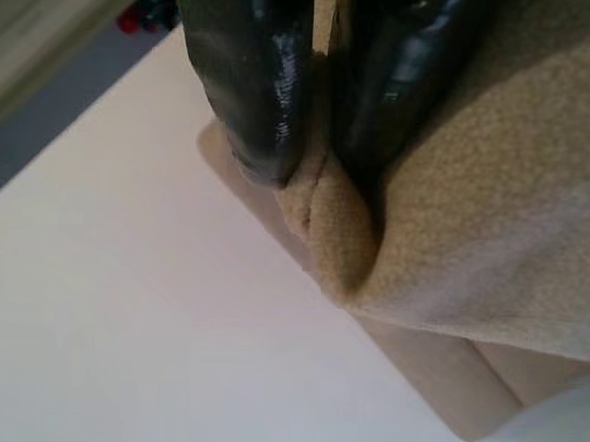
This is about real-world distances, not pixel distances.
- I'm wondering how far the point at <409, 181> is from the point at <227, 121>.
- around 1.3 inches
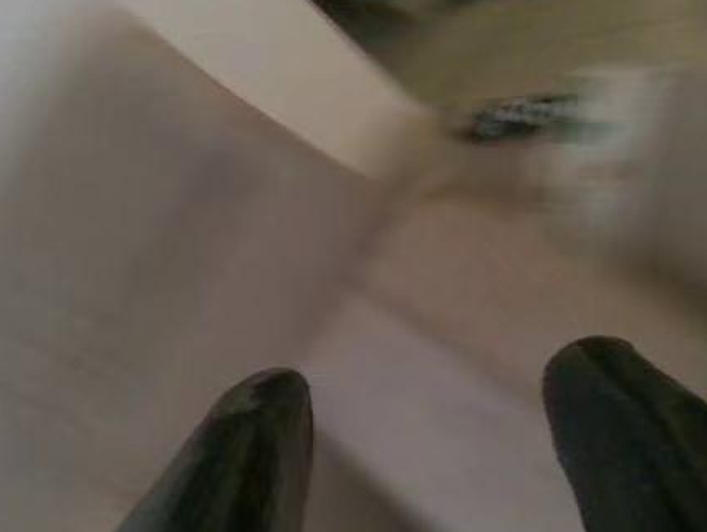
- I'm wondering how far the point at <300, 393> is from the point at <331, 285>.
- around 26.6 inches
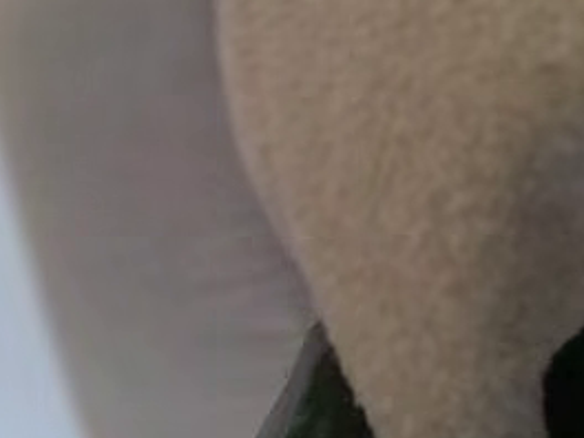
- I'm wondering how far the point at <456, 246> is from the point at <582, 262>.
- around 0.4 inches
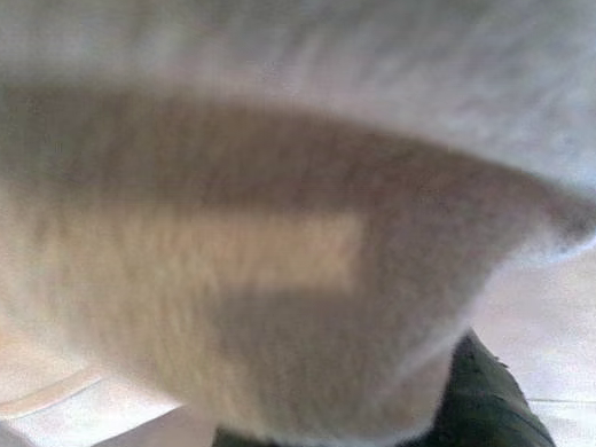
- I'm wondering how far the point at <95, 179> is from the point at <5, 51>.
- around 0.6 inches
